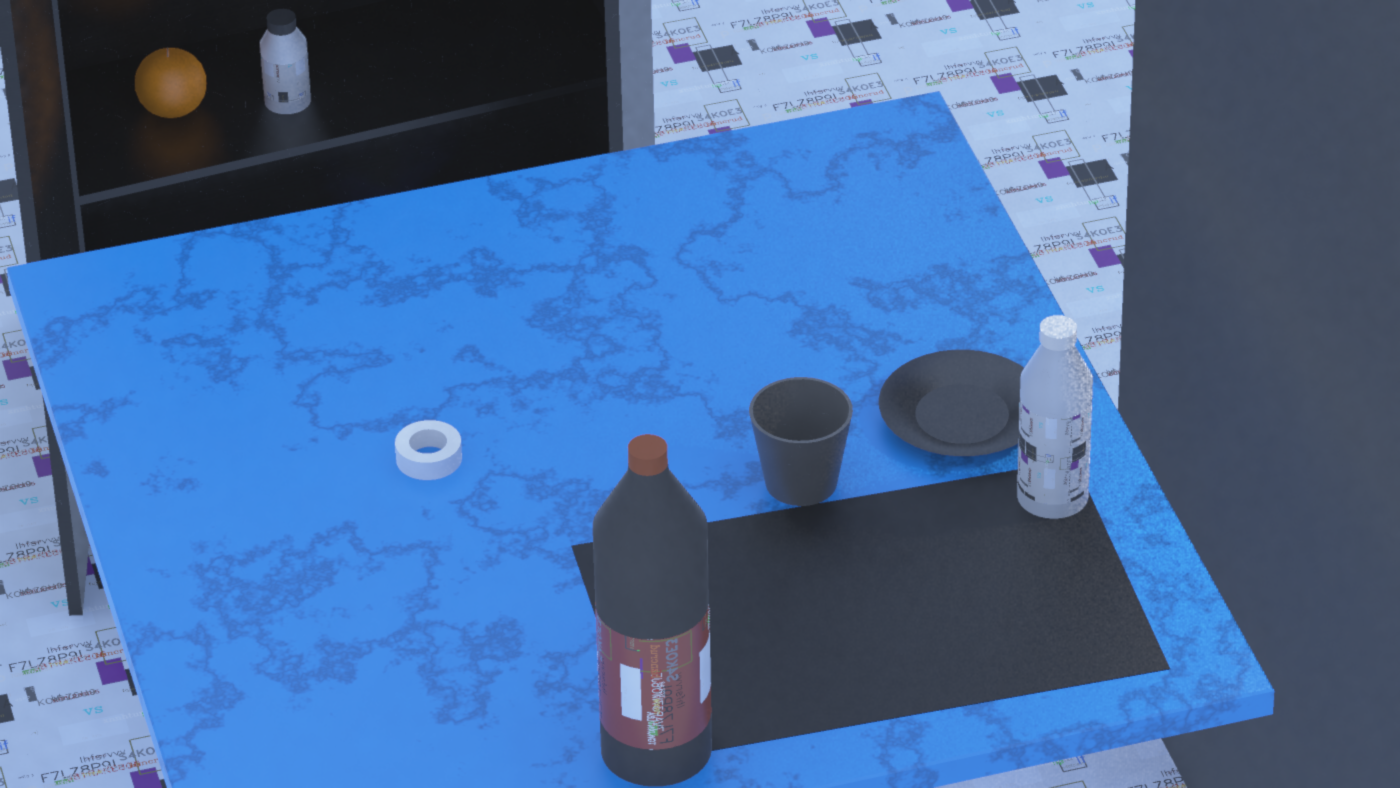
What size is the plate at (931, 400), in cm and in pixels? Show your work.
Actual size ≈ 11.9 cm
Edge pixels: (879, 397), (1019, 406)
Apparent size = √((1019 − 879)² + (406 − 397)²) = 140 px
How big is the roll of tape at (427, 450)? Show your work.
Actual size ≈ 5.5 cm
Edge pixels: (396, 450), (461, 450)
Apparent size = 461 − 396 = 65 px
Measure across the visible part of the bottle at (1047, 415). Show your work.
Actual size ≈ 5.9 cm
Edge pixels: (1019, 415), (1091, 417)
Apparent size = √((1091 − 1019)² + (417 − 415)²) = 72 px
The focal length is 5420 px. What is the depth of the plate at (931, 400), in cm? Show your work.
Distance = focal length × actual size ÷ apparent size = 5420 × 11.9 ÷ 140 = 460.7 cm
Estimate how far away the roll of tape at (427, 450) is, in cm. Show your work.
Distance = focal length × actual size ÷ apparent size = 5420 × 5.5 ÷ 65 = 458.6 cm
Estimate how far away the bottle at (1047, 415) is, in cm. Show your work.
Distance = focal length × actual size ÷ apparent size = 5420 × 5.9 ÷ 72 = 444.1 cm
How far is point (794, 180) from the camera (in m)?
4.853
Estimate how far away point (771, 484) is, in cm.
450.3
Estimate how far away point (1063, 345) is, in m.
4.391
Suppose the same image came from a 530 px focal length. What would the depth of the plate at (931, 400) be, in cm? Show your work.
Distance = focal length × actual size ÷ apparent size = 530 × 11.9 ÷ 140 = 45.0 cm
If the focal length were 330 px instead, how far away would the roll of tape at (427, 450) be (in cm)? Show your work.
Distance = focal length × actual size ÷ apparent size = 330 × 5.5 ÷ 65 = 27.9 cm
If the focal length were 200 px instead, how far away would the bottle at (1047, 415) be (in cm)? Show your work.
Distance = focal length × actual size ÷ apparent size = 200 × 5.9 ÷ 72 = 16.4 cm
